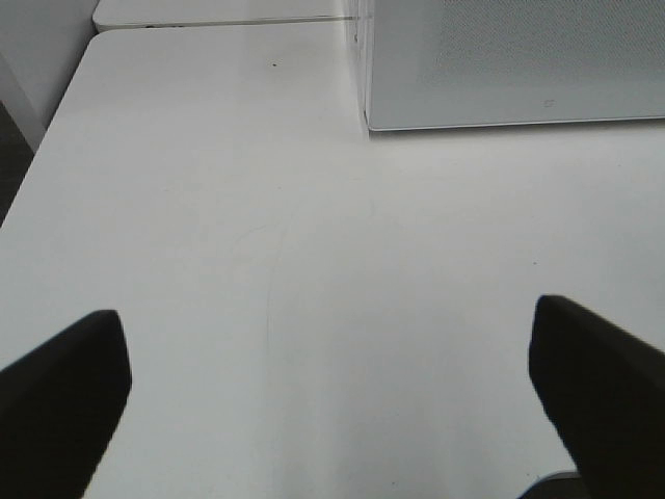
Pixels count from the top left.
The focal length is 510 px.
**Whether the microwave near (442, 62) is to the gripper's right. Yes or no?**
yes

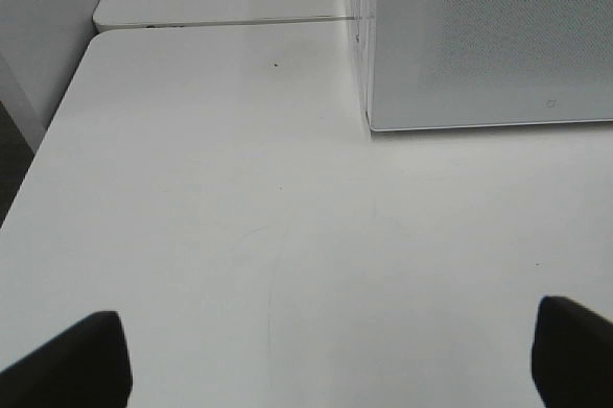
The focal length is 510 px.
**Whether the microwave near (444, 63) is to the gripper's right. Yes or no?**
yes

